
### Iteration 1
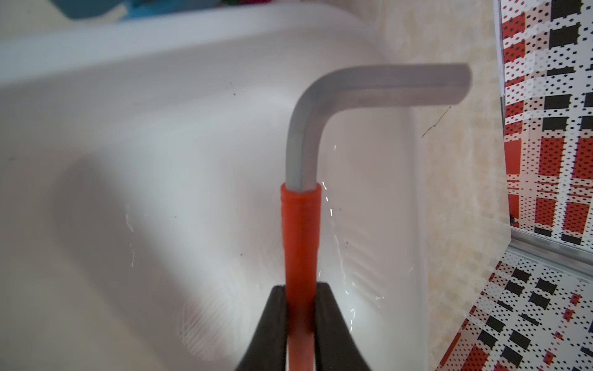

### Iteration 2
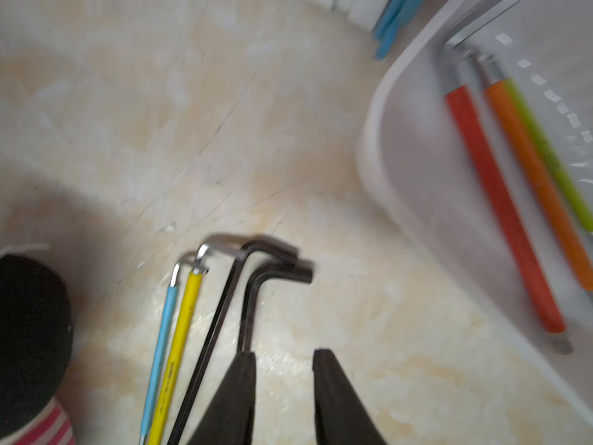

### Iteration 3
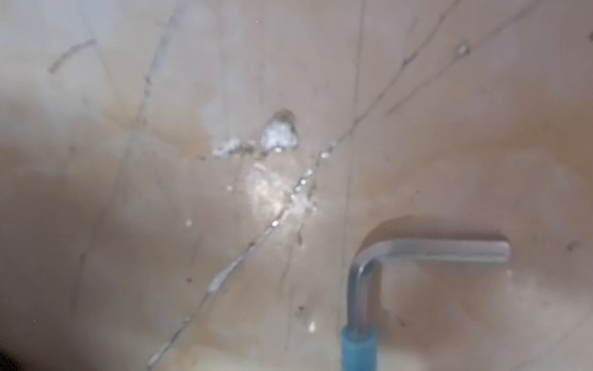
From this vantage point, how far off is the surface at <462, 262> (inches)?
about 3.2 inches
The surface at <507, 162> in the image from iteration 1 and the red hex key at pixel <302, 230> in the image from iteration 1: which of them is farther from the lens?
the surface at <507, 162> in the image from iteration 1
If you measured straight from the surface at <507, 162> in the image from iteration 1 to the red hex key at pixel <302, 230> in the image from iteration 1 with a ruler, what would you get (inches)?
about 19.0 inches
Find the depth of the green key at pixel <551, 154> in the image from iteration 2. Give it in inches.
about 8.3 inches
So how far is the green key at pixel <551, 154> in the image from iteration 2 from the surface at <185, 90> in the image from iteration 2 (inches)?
about 10.6 inches
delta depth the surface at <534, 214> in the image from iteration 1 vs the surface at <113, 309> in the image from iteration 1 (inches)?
about 11.9 inches
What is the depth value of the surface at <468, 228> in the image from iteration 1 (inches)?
about 12.0 inches
